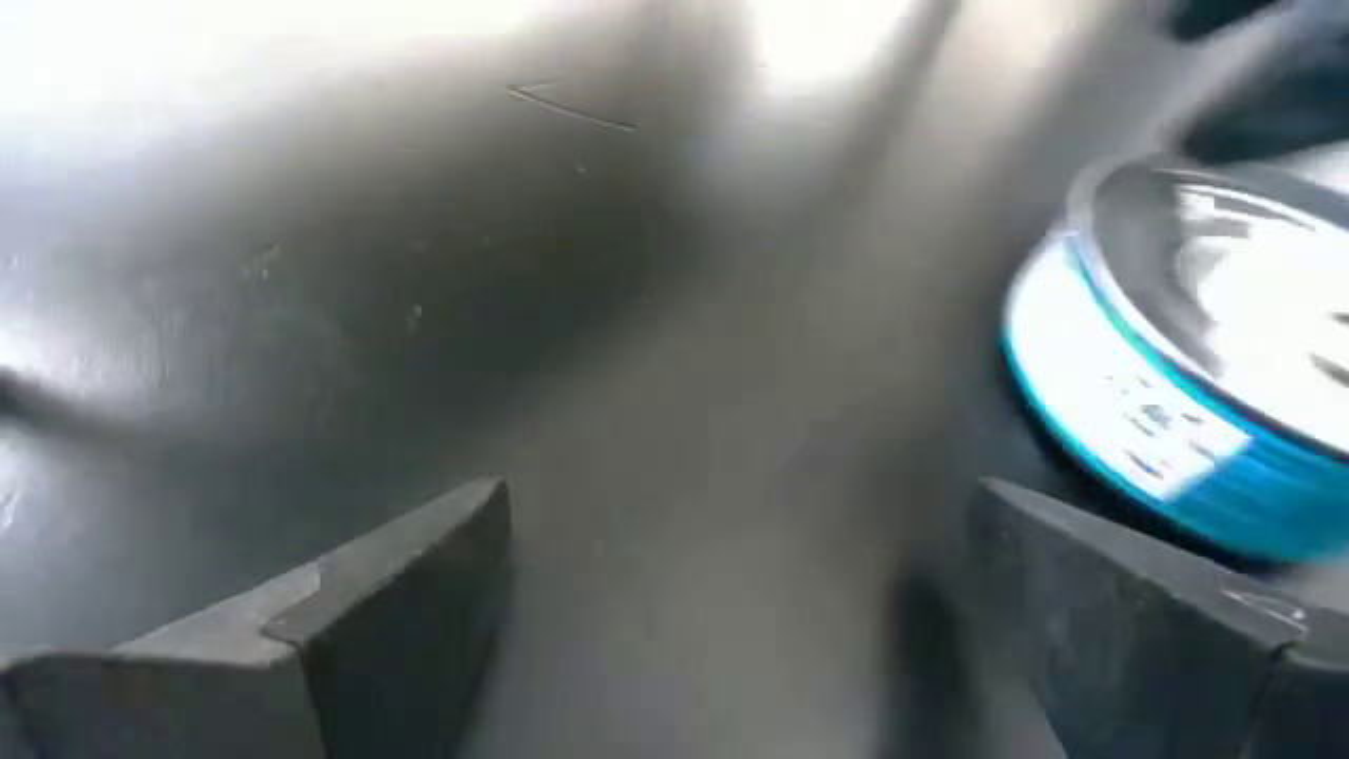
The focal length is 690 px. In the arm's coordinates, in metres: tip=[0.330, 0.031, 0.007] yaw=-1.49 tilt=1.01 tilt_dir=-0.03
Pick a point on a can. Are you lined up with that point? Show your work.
Can: at (1177, 308)
Where the gripper would land, going straight down: (727, 536)
Error right in the image: about 0.071 m
Error up in the image: about 0.028 m
Image right, in the arm's axes = (cos(yaw), sin(yaw)) = (cos(-1.49), sin(-1.49)) = (0.081, -0.997)
Image up, in the arm's axes = (-sin(yaw), cos(yaw)) = (0.997, 0.081)
Move = error right * image right + error up * image up = 0.071 * (0.081, -0.997) + 0.028 * (0.997, 0.081) = (0.034, -0.069) m
New position = tip + move = (0.330, 0.031) + (0.034, -0.069) = (0.364, -0.038) m
Length of the move = sqrt(0.034^2 + (-0.069)^2) = 0.077 m
Lined up (within 0.02 m)? 0.077 >= 0.02, so no
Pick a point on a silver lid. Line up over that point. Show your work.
Silver lid: at (1215, 251)
Where the gripper would land, going straight down: (727, 536)
Error right in the image: about 0.087 m
Error up in the image: about 0.045 m
Image right, in the arm's axes = (cos(yaw), sin(yaw)) = (cos(-1.49), sin(-1.49)) = (0.081, -0.997)
Image up, in the arm's axes = (-sin(yaw), cos(yaw)) = (0.997, 0.081)
Move = error right * image right + error up * image up = 0.087 * (0.081, -0.997) + 0.045 * (0.997, 0.081) = (0.052, -0.083) m
New position = tip + move = (0.330, 0.031) + (0.052, -0.083) = (0.382, -0.052) m
Length of the move = sqrt(0.052^2 + (-0.083)^2) = 0.098 m
Lined up already (within 0.02 m)? 0.098 >= 0.02, so no
